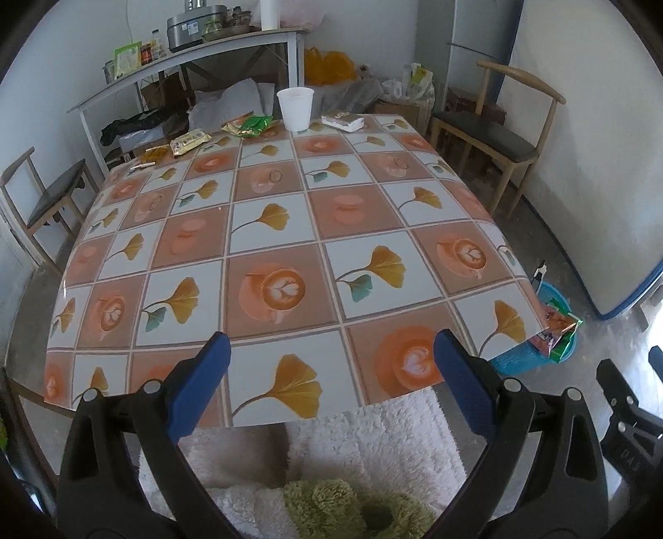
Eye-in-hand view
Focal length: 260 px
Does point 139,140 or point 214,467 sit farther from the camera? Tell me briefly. Seen from the camera, of point 139,140 and point 214,467 the further one is point 139,140.
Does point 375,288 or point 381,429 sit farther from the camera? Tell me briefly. Seen from the camera, of point 375,288 and point 381,429 the further one is point 375,288.
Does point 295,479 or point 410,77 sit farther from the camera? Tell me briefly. Seen from the camera, of point 295,479 and point 410,77 the further one is point 410,77.
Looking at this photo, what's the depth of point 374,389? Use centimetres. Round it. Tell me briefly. Point 374,389 has a depth from the camera of 17 cm.
